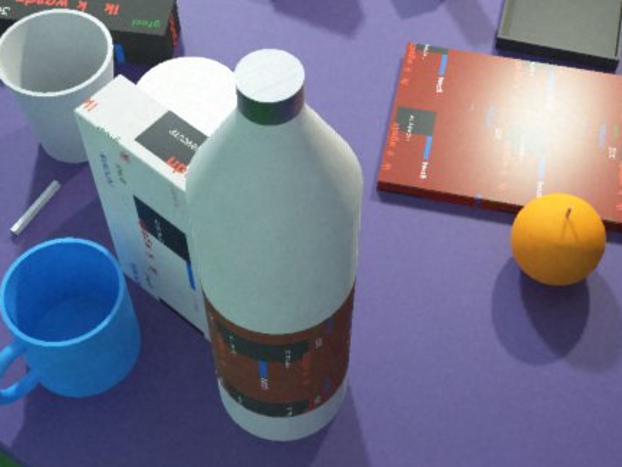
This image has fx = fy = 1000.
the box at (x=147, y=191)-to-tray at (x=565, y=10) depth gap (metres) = 0.290
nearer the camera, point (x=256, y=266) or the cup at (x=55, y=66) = point (x=256, y=266)
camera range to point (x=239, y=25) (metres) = 0.869
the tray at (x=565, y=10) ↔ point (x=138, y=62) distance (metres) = 0.375
